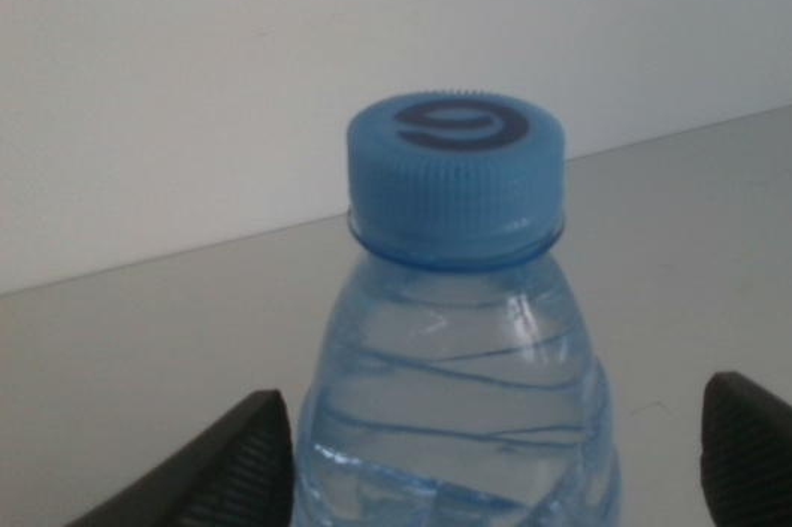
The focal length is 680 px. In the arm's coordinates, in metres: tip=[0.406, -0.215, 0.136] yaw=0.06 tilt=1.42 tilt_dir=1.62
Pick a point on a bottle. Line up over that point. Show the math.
Bottle: pixel (456, 363)
Where the gripper would land: below the image
Gap right in the image ≈ -0.008 m
Gap up in the image ≈ 0.155 m
Image right, in the arm's axes = (cos(yaw), sin(yaw)) = (cos(0.06), sin(0.06)) = (0.998, 0.060)
Image up, in the arm's axes = (-sin(yaw), cos(yaw)) = (-0.060, 0.998)
Move = gap right × image right + gap up × image up = -0.008 × (0.998, 0.060) + 0.155 × (-0.060, 0.998) = (-0.017, 0.154) m
Goal = tip + move = (0.406, -0.215) + (-0.017, 0.154) = (0.389, -0.061) m
Length of the move = √((-0.017)² + 0.154²) = 0.155 m
Lined up before moving (within 0.02 m)? 0.155 ≥ 0.02, so no
